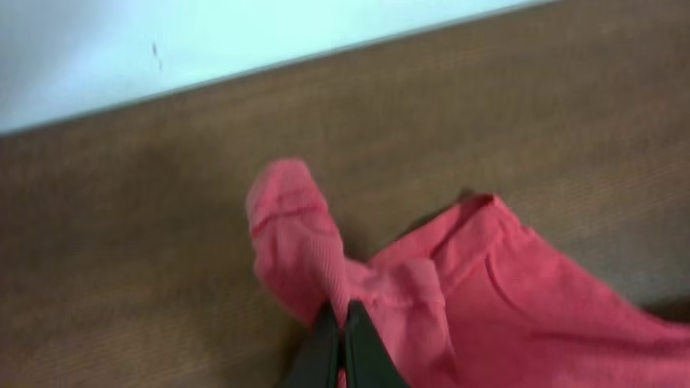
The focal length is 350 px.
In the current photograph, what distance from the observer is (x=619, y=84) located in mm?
220

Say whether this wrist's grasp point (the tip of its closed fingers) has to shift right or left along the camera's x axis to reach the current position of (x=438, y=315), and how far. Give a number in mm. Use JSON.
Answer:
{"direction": "right", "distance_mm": 47}

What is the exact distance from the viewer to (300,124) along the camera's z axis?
199mm

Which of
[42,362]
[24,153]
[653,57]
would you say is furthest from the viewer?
[653,57]

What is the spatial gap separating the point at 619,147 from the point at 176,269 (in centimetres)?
26.3

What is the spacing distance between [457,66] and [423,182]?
0.079 metres

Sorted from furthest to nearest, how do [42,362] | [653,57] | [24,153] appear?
[653,57]
[24,153]
[42,362]

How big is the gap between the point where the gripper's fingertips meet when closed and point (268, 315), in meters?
0.092

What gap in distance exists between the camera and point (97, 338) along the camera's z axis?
16.7cm

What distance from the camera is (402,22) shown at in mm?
207

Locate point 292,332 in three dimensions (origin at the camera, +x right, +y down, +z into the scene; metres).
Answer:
(-0.027, 0.069, 0.174)

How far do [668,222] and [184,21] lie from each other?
0.280 meters

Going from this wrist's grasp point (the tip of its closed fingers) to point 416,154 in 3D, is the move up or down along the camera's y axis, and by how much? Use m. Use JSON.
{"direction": "up", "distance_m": 0.056}

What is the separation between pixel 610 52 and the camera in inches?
8.86

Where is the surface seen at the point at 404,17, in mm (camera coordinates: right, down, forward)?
(34, -104, 204)

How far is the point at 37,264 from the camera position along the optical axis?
172mm

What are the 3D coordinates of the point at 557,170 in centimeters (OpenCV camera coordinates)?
(12.4, -1.4, 20.4)

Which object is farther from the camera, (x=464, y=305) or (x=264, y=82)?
(x=264, y=82)

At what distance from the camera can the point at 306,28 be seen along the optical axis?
186 millimetres

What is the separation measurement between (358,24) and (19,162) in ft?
0.644

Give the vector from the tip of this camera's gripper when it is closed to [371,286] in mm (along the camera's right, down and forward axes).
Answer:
(14, 12, 81)

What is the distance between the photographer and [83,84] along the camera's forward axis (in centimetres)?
17.2

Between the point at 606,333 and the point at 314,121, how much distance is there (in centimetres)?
19.3

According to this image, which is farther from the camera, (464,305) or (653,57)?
(653,57)

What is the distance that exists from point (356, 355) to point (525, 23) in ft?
0.797

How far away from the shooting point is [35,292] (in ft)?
0.556
